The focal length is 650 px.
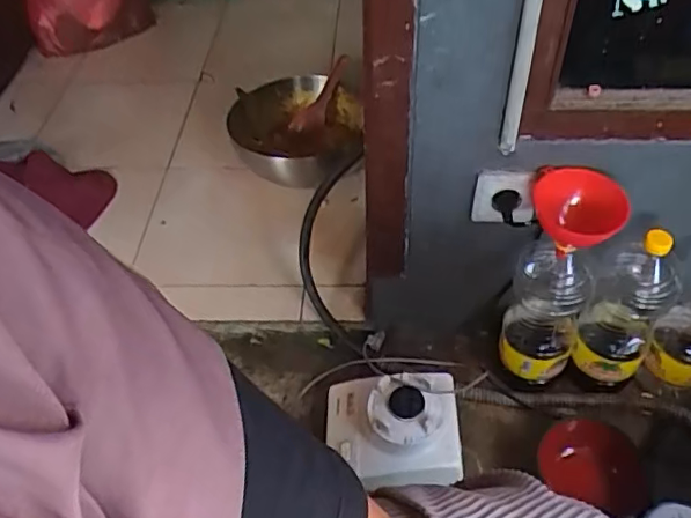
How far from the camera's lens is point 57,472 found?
0.182 meters

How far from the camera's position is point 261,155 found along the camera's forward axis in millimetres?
1047

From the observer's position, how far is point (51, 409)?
0.191 metres

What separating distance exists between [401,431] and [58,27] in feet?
3.753

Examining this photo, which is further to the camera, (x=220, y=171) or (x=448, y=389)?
(x=220, y=171)

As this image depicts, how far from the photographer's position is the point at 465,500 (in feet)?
1.279

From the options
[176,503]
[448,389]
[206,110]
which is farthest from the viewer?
[206,110]

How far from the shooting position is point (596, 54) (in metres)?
0.682

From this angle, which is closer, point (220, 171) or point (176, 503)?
point (176, 503)

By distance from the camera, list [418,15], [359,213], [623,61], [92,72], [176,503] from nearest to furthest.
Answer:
[176,503], [418,15], [623,61], [359,213], [92,72]

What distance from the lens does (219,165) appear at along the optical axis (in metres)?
1.129

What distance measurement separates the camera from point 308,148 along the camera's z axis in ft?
3.556

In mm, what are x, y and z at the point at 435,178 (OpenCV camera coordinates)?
(106, -95, 756)

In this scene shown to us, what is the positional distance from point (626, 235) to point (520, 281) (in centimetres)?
14.6

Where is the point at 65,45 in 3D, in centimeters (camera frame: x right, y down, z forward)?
(-59.0, -45.2, 141.3)

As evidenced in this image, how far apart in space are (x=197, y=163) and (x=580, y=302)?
70.9 centimetres

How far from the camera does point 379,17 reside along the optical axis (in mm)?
607

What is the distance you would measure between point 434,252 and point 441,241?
2.5 cm

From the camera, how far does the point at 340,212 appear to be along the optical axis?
1113mm

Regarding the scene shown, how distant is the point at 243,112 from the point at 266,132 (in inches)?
2.09

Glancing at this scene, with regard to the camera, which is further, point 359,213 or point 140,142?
point 140,142

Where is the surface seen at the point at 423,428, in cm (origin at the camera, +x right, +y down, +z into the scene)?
(9.5, 20.6, 78.3)

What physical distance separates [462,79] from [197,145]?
64.5 centimetres
